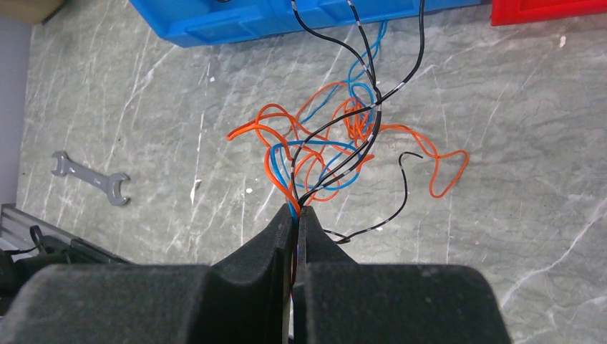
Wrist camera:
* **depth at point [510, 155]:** 22 centimeters
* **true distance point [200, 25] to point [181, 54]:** 11 centimeters
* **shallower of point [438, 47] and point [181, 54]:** Point [438, 47]
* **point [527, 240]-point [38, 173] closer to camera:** Point [527, 240]
